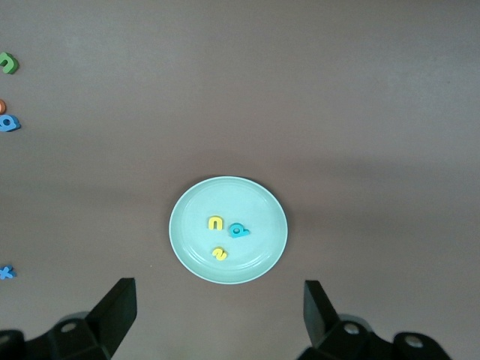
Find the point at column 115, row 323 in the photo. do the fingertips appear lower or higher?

higher

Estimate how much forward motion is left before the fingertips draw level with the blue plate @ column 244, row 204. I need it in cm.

about 32.7cm

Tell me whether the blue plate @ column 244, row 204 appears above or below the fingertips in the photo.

above

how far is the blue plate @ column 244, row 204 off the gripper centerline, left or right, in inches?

right by 0.7in

